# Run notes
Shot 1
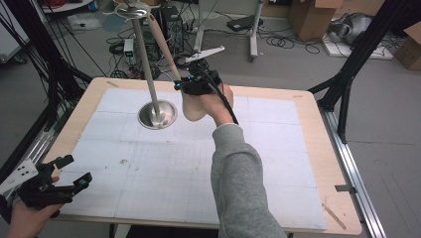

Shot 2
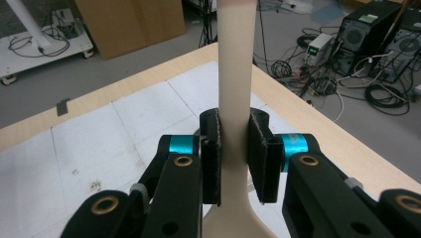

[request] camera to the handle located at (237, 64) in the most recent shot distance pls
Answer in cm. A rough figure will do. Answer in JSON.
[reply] {"value_cm": 9}
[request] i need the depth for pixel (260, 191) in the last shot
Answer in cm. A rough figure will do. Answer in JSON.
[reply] {"value_cm": 8}
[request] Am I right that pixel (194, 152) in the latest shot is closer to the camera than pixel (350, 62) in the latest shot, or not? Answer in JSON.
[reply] {"value": true}
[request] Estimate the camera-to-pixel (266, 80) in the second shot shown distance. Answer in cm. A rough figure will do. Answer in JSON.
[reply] {"value_cm": 50}
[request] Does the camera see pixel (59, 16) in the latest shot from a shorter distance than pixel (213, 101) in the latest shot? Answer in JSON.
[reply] {"value": false}
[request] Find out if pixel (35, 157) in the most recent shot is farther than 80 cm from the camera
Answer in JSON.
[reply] {"value": false}
